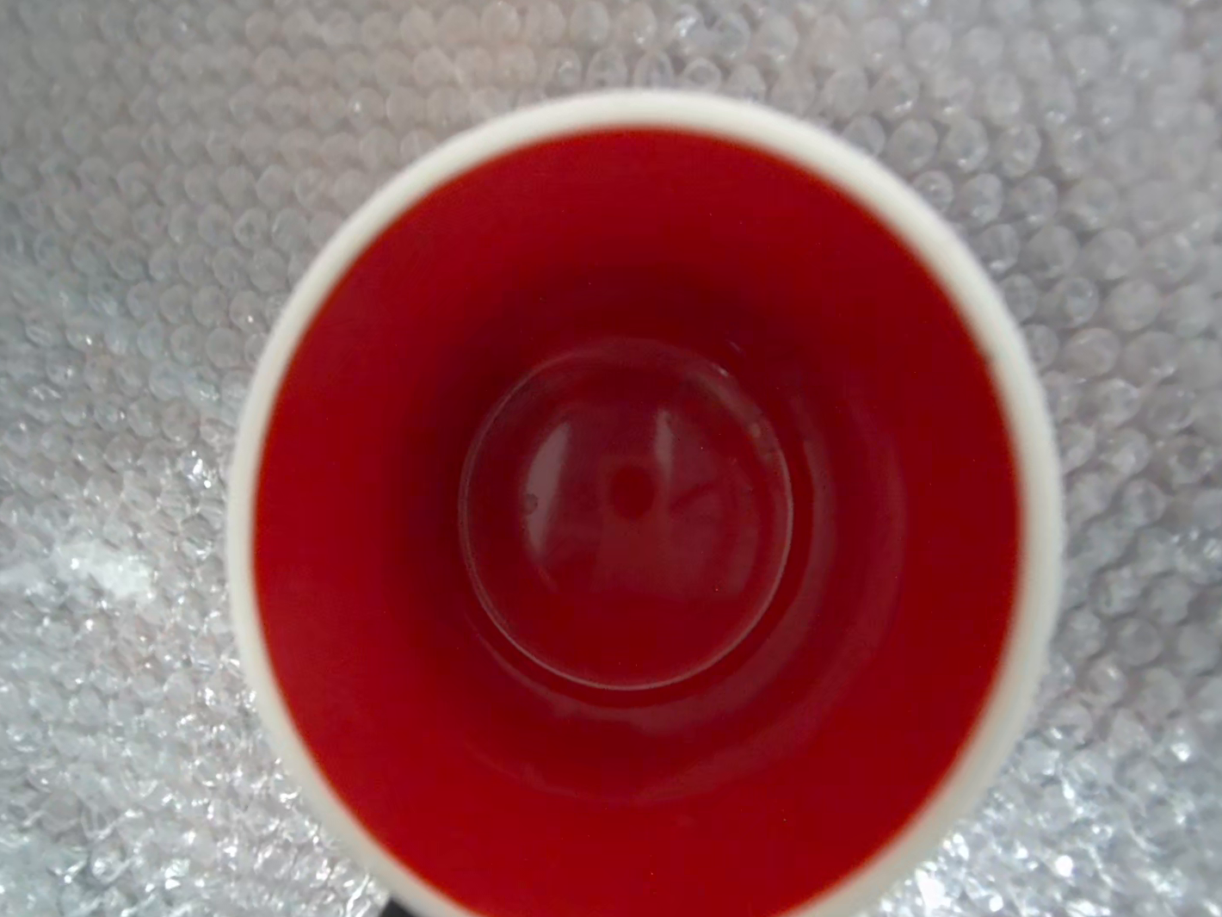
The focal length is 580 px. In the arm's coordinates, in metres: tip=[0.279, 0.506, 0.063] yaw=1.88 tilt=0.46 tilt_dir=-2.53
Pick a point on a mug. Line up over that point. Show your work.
Mug: at (645, 497)
Spot straight below the gripper: (587, 723)
Gap right in the image ≈ 0.014 m
Gap up in the image ≈ 0.051 m
Image right, in the arm's axes = (cos(yaw), sin(yaw)) = (cos(1.88), sin(1.88)) = (-0.304, 0.953)
Image up, in the arm's axes = (-sin(yaw), cos(yaw)) = (-0.953, -0.304)
Move = gap right · image right + gap up · image up = 0.014 · (-0.304, 0.953) + 0.051 · (-0.953, -0.304) = (-0.053, -0.002) m
Goal = tip + move = (0.279, 0.506) + (-0.053, -0.002) = (0.226, 0.504) m
Length of the move = √((-0.053)² + (-0.002)²) = 0.053 m
Already lined up (within 0.02 m)? 0.053 ≥ 0.02, so no
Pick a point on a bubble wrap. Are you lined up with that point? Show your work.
Bubble wrap: at (1151, 142)
Spot straight below the gripper: (587, 723)
Gap right in the image ≈ 0.119 m
Gap up in the image ≈ 0.122 m
Image right, in the arm's axes = (cos(yaw), sin(yaw)) = (cos(1.88), sin(1.88)) = (-0.304, 0.953)
Image up, in the arm's axes = (-sin(yaw), cos(yaw)) = (-0.953, -0.304)
Move = gap right · image right + gap up · image up = 0.119 · (-0.304, 0.953) + 0.122 · (-0.953, -0.304) = (-0.152, 0.076) m
Goal = tip + move = (0.279, 0.506) + (-0.152, 0.076) = (0.127, 0.582) m
Length of the move = √((-0.152)² + 0.076²) = 0.170 m
Lined up (within 0.02 m)? 0.170 ≥ 0.02, so no
